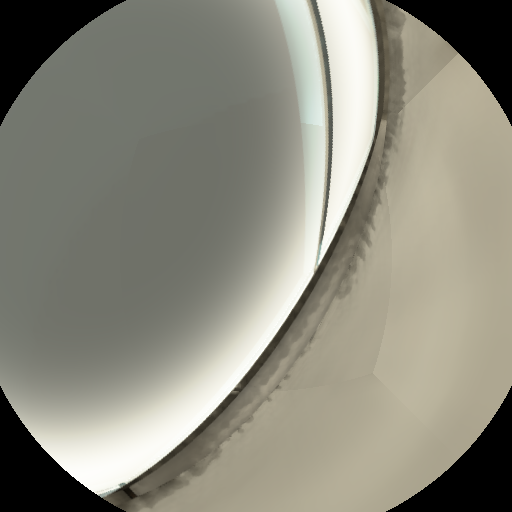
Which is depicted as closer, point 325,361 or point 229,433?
point 325,361

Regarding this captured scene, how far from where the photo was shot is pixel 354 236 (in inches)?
46.41

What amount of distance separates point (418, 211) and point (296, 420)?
222 millimetres

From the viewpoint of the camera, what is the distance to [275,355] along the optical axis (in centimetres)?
90.2

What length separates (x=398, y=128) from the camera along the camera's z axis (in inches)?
11.72

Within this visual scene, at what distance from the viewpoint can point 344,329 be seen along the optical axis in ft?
0.685

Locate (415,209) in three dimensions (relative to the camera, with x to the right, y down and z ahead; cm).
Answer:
(14.3, -4.2, 10.4)

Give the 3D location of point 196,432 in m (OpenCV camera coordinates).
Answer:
(-0.321, 0.952, 0.542)

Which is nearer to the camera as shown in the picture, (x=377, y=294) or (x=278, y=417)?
(x=377, y=294)

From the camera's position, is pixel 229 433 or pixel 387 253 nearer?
pixel 387 253

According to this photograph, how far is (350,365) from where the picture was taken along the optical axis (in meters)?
0.103

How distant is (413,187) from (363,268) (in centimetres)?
24.1

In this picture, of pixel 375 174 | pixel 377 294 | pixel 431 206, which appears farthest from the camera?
pixel 375 174

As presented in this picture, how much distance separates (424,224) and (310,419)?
0.556 ft

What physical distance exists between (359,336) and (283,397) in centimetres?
30.2

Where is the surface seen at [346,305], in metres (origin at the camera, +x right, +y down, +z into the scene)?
(0.190, 0.104, 0.319)

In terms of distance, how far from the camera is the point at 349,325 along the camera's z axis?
0.193m

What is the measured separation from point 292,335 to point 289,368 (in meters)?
0.205

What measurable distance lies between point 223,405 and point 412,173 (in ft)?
3.446

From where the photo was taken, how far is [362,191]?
4.574ft

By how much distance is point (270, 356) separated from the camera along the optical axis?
0.905 meters

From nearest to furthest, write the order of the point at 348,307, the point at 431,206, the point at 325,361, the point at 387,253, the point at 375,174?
1. the point at 431,206
2. the point at 387,253
3. the point at 325,361
4. the point at 348,307
5. the point at 375,174

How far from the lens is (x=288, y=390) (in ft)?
1.028
